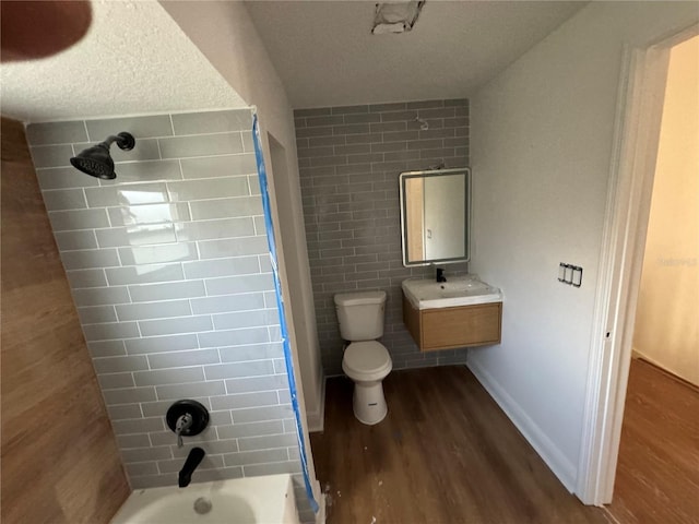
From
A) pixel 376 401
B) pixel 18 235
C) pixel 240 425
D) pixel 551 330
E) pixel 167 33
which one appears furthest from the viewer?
pixel 376 401

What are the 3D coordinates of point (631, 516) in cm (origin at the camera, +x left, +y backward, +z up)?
(-132, -129, -120)

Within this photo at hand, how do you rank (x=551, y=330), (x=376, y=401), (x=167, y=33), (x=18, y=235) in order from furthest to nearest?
(x=376, y=401)
(x=551, y=330)
(x=18, y=235)
(x=167, y=33)

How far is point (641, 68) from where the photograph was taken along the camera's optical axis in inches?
38.1

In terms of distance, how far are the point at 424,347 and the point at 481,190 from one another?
127cm

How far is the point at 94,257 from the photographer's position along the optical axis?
1.01 metres

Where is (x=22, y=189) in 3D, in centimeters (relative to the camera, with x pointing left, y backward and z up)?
(106, -89, 24)

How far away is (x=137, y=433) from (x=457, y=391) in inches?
82.8

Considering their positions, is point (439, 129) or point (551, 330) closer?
point (551, 330)

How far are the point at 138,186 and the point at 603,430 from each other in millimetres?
2195

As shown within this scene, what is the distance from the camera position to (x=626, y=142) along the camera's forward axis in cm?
103

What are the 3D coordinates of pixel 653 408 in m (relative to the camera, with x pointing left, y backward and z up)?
(-2.09, -1.88, -1.01)

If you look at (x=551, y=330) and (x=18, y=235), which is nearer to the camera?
(x=18, y=235)

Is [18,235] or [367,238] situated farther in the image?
[367,238]

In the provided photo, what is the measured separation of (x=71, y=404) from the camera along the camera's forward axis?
3.19ft

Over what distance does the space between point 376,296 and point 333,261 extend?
46cm

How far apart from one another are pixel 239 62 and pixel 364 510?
204 cm

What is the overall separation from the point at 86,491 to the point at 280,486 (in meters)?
0.69

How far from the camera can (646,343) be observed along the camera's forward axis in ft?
7.82

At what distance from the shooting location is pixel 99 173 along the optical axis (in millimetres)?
802

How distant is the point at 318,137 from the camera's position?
2119mm

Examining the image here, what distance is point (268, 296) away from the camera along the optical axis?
1.08 meters

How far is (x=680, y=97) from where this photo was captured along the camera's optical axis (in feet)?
6.03
